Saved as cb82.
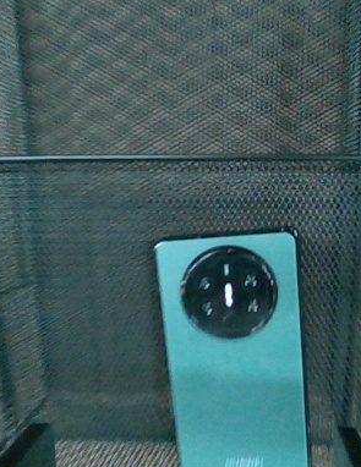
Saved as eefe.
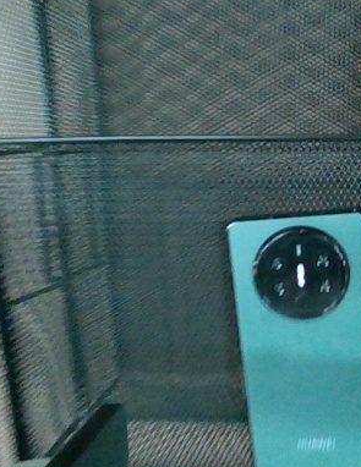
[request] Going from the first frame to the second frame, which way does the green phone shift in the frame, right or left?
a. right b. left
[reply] a
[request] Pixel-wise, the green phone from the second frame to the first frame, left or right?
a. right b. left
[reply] b
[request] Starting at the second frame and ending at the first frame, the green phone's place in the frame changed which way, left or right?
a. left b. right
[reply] a
